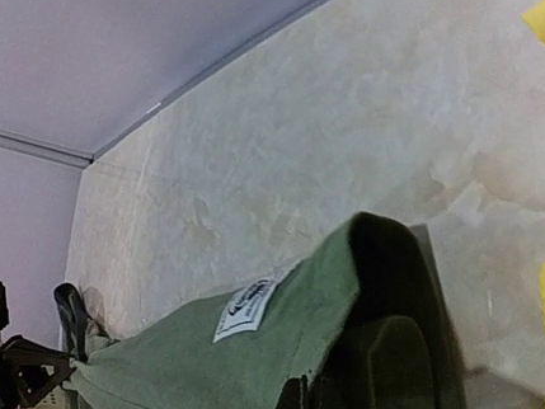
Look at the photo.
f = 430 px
Weighing pixel [414, 23] against pixel [167, 47] for camera distance, the nearer is pixel [414, 23].
The depth of pixel [99, 335] is 459 mm.
The camera's distance to pixel [226, 32] comes out to 312 mm.
